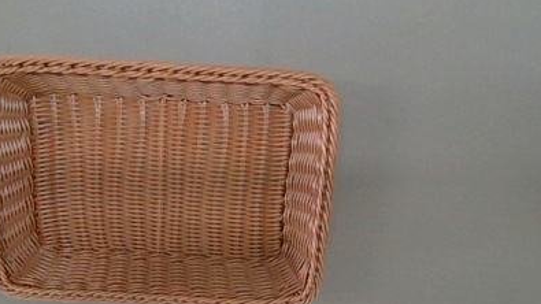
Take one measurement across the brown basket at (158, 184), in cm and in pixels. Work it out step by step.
Real span ≈ 23.5 cm
Edge pixels: (145, 303), (157, 64)
Span in the image = sqrt((157 - 145)^2 + (303 - 64)^2) = 239 px
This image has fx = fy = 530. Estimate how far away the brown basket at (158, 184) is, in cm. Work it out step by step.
Distance = focal length * real span / span in the image = 530 * 23.5 / 239 = 52.1 cm
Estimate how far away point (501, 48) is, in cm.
52.7
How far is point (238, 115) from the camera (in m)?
0.54
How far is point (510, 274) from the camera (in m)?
0.59
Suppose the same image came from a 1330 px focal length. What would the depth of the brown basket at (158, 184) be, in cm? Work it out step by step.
Distance = focal length * real span / span in the image = 1330 * 23.5 / 239 = 130.8 cm
